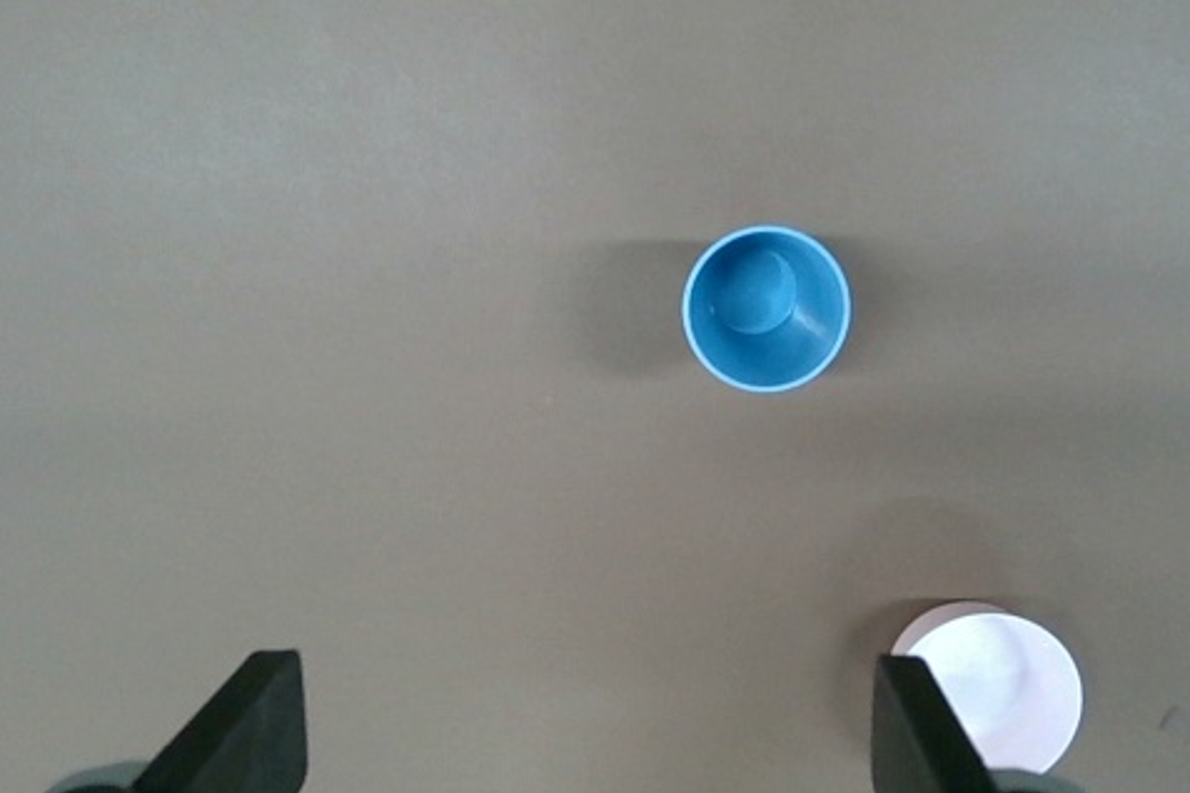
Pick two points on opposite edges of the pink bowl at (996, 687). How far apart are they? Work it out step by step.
Real size ≈ 12.2 cm
Edge pixels: (942, 607), (1066, 750)
Size in pixels = √((1066 − 942)² + (750 − 607)²) = 189 px
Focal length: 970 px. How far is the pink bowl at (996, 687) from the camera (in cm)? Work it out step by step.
Distance = focal length × real size / size in pixels = 970 × 12.2 / 189 = 62.6 cm
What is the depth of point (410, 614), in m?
0.617
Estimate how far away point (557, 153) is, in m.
0.573
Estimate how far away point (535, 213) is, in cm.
57.8
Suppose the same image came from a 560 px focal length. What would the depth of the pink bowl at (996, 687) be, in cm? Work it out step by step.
Distance = focal length × real size / size in pixels = 560 × 12.2 / 189 = 36.1 cm
